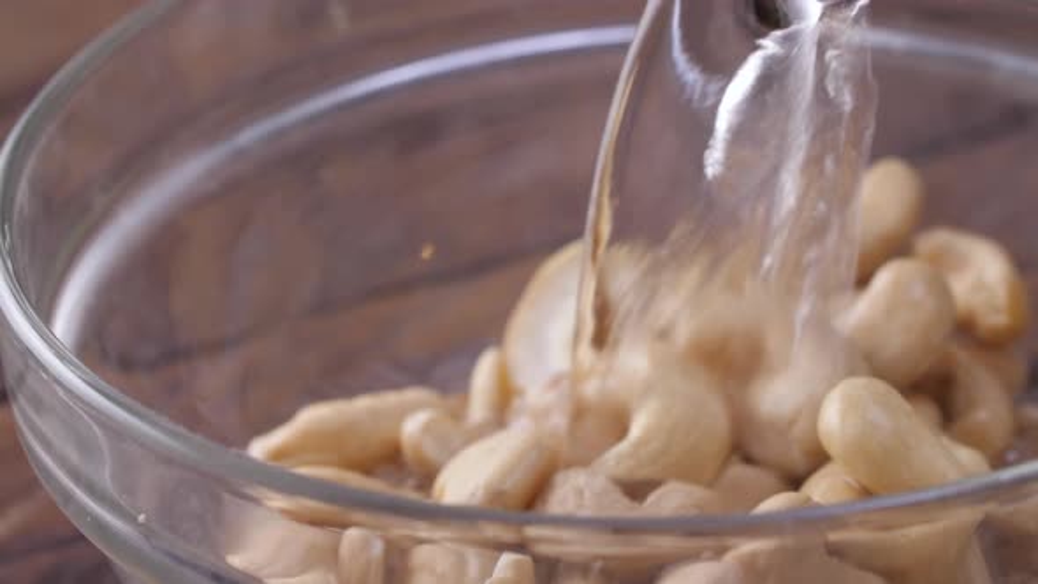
Query: What is the depth value of the raw cashew nut at pixel 343,430? I need it in cm.
Result: 33.5 centimetres
Query: How far away from the viewer does the spot at pixel 940,46 sit? I need it in cm.
Result: 38.4 centimetres
Query: How far would I have to move to get from the spot at pixel 940,46 to the raw cashew nut at pixel 343,430 in a straight line? I need it in cm.
Result: 10.9 centimetres
Query: Compute the norm of the vector from the spot at pixel 933,356 to the spot at pixel 277,185. I need it in cm.
Result: 9.7 centimetres
Query: Of the spot at pixel 468,231 and the spot at pixel 933,356, which lies nearer to the camera?
Result: the spot at pixel 933,356
